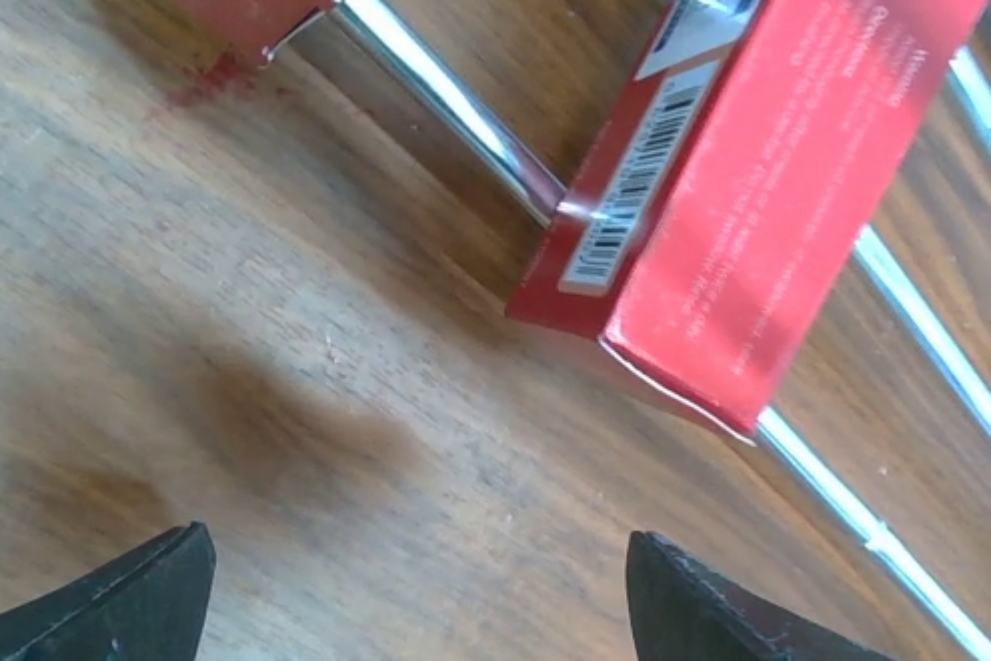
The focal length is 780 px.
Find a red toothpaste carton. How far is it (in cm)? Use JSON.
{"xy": [755, 139], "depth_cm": 13.0}
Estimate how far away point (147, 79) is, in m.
0.155
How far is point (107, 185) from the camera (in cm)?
15.5
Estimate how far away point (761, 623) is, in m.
0.097
